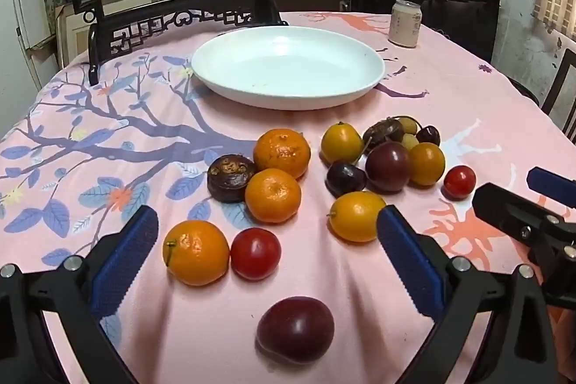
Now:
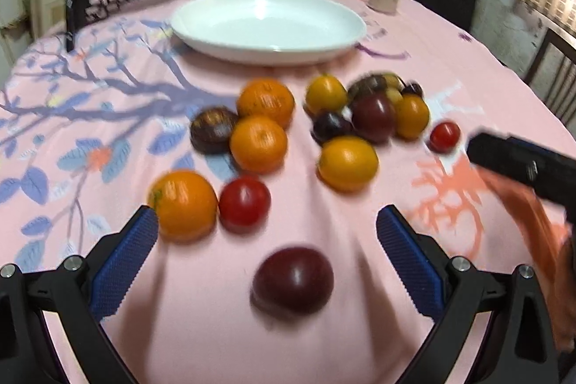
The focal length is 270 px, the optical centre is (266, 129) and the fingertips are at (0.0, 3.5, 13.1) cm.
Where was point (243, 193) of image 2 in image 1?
[255, 245]
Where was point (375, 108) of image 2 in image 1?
[389, 159]
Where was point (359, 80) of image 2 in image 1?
[376, 124]
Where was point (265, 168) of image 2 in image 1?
[278, 220]
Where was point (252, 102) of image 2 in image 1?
[268, 153]
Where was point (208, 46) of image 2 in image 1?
[228, 90]
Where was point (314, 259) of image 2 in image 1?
[317, 311]
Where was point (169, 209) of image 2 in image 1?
[183, 256]
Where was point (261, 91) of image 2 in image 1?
[277, 142]
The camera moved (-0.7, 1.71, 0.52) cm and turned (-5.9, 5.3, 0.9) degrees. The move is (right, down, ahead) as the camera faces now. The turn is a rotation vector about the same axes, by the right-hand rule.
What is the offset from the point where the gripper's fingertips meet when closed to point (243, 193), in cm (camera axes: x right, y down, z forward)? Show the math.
Same point in image 1: (255, 245)
Lens distortion: too large to triangulate
Depth by eye: about 14.6 cm
Right of the camera = (x - centre x) * depth / focal length = (243 - 266) * 14.6 / 270 = -1.2 cm
Down from the camera = (y - centre y) * depth / focal length = (193 - 129) * 14.6 / 270 = 3.5 cm
From the fingertips = (right, down, depth) - fingertips = (-1.2, 3.5, 14.6) - (0.0, 3.5, 13.1) = (-1.2, 0.0, 1.5) cm
Between the fingers? maybe
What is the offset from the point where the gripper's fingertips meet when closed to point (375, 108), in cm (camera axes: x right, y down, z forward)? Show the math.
Same point in image 1: (389, 159)
Lens distortion: too large to triangulate
Depth by eye: about 19.4 cm
Right of the camera: about 8.3 cm
Down from the camera: about -1.6 cm
From the fingertips = (right, down, depth) - fingertips = (8.3, -1.6, 19.4) - (0.0, 3.5, 13.1) = (8.3, -5.1, 6.3) cm
Between the fingers? no
